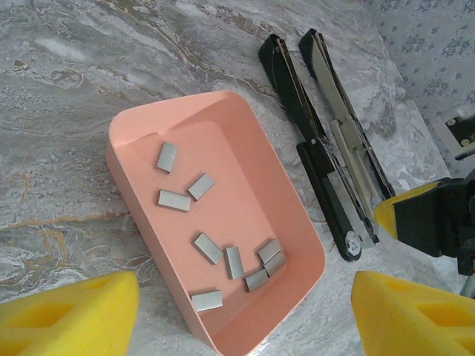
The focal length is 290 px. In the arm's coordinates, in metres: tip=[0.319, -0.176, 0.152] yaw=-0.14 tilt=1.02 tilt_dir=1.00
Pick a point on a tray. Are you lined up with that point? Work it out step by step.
Tray: pixel (223, 111)
Going straight down, the gripper lands at: (132, 301)
Gap right in the picture ≈ 0.051 m
Gap up in the picture ≈ 0.165 m
Picture right, in the arm's axes = (cos(yaw), sin(yaw)) = (cos(-0.14), sin(-0.14)) = (0.990, -0.140)
Picture up, in the arm's axes = (-sin(yaw), cos(yaw)) = (0.140, 0.990)
Move = gap right × picture right + gap up × picture up = 0.051 × (0.990, -0.140) + 0.165 × (0.140, 0.990) = (0.074, 0.156) m
New position = tip + move = (0.319, -0.176) + (0.074, 0.156) = (0.393, -0.020) m
Distance to move = √(0.074² + 0.156²) = 0.173 m
Lined up (within 0.02 m)? 0.173 ≥ 0.02, so no
